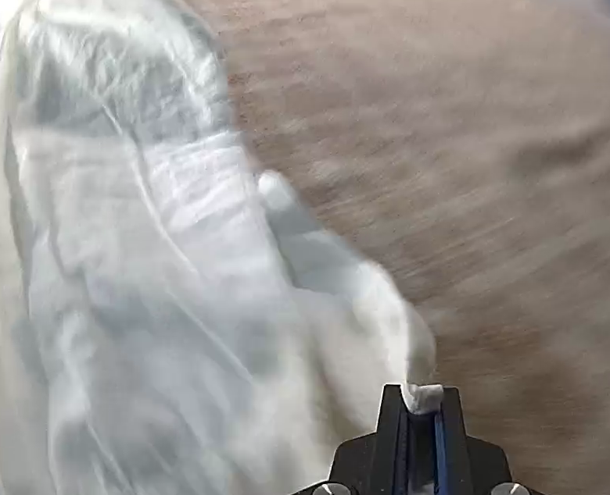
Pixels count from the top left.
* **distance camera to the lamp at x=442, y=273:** Not in the image
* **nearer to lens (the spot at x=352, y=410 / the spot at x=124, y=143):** The spot at x=352, y=410
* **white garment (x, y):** x=48, y=255
